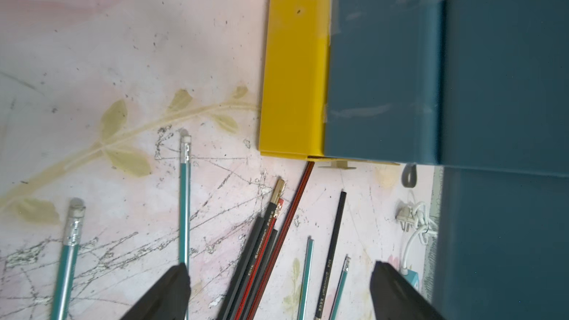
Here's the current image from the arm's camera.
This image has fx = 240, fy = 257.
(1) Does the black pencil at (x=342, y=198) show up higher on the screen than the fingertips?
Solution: Yes
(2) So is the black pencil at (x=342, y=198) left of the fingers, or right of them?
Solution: Right
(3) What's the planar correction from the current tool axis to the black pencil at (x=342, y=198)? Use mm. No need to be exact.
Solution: Right: 89 millimetres / down: 139 millimetres
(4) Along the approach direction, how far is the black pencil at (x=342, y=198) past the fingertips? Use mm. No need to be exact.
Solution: 216 millimetres
